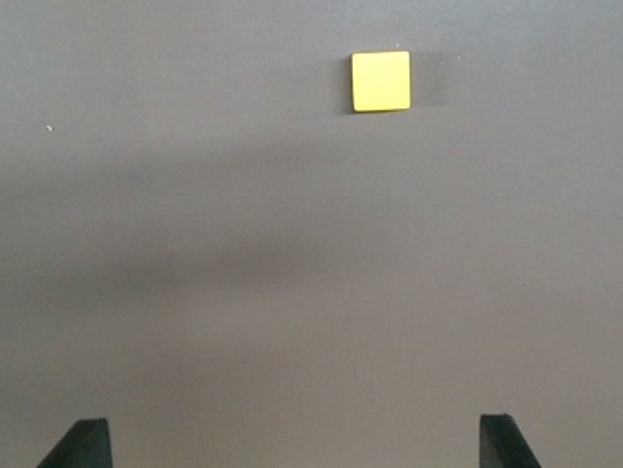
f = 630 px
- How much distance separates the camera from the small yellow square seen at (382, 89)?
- 57.6 cm
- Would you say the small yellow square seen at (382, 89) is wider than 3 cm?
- Yep
